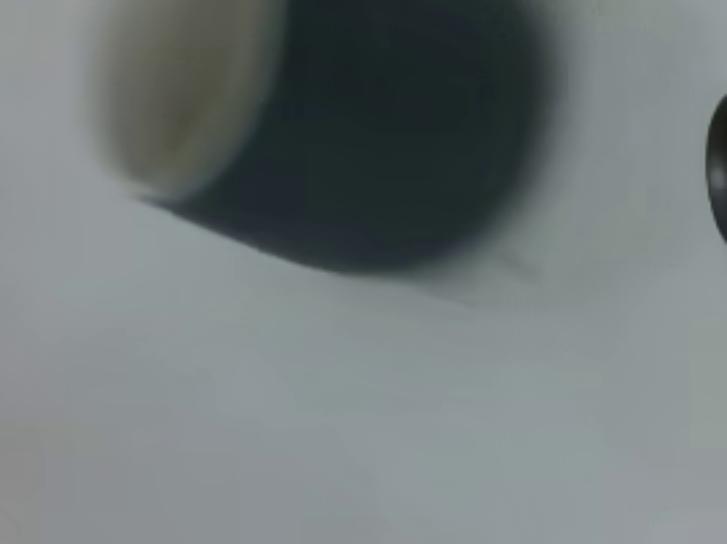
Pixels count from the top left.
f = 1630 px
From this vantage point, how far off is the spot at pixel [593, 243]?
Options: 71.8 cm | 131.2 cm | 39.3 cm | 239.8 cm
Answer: 39.3 cm
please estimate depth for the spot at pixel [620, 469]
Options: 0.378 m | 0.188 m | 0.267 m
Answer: 0.378 m
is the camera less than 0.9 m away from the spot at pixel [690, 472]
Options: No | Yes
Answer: Yes
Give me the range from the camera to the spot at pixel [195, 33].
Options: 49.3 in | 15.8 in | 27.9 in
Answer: 15.8 in
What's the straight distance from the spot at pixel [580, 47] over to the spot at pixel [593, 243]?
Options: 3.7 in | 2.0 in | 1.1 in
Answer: 2.0 in
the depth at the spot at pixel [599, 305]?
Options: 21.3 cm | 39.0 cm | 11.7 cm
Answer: 39.0 cm
